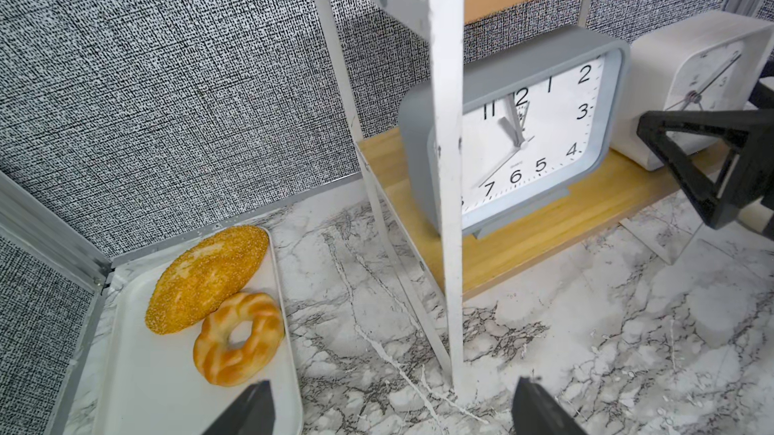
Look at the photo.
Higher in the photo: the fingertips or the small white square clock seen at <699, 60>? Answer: the small white square clock seen at <699, 60>
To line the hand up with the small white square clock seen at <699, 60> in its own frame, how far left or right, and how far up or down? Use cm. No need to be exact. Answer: right 20 cm and up 7 cm
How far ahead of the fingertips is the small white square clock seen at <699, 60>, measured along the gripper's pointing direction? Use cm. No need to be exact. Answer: 17 cm
